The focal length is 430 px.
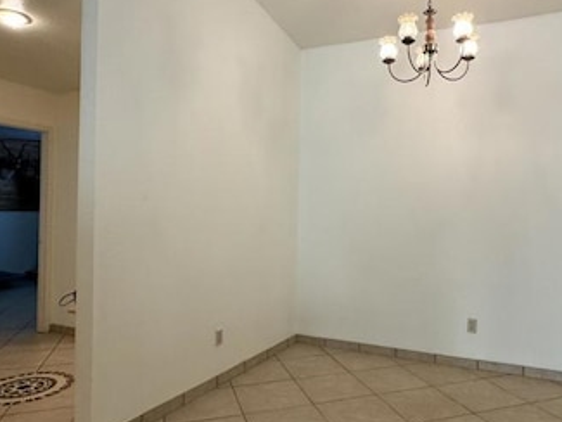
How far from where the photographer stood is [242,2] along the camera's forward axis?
11.3 feet

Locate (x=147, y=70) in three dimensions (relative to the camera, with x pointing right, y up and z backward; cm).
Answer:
(-74, 81, -255)

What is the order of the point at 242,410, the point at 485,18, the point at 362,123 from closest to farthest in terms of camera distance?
1. the point at 242,410
2. the point at 485,18
3. the point at 362,123

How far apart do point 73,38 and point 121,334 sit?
2231mm

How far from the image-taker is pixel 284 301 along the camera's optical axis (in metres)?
4.12

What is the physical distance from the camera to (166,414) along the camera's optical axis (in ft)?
9.05

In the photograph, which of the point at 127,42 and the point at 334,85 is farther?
the point at 334,85

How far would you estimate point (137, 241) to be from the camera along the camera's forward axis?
2.53 m

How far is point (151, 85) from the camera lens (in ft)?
8.47

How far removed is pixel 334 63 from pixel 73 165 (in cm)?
293

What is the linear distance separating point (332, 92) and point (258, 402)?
2.85 meters

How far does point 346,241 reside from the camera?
160 inches

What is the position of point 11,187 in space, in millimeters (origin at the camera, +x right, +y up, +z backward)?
(-4914, 446, -8585)

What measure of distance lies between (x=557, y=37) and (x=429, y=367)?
2.92m

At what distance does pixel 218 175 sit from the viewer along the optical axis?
320 centimetres

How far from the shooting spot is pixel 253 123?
11.8 ft

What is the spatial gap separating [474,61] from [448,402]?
274 cm

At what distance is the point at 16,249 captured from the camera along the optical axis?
8.69m

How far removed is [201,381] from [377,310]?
1.70 m

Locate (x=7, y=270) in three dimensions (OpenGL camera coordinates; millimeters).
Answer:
(-4983, -1102, -8609)

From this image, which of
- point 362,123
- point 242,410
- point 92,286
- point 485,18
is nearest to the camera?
point 92,286

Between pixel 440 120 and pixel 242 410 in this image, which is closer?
pixel 242 410
